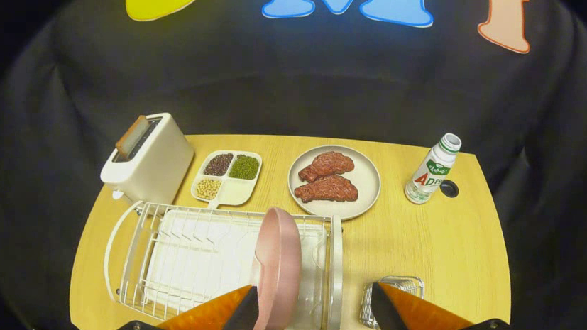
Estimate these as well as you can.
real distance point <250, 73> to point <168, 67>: 23.1 centimeters.
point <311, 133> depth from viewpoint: 63.9 centimeters.
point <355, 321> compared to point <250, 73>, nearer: Point <355, 321>.
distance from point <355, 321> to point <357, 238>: 18.4 centimeters.
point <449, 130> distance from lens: 54.0 centimeters.
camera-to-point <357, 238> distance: 41.2 centimeters.
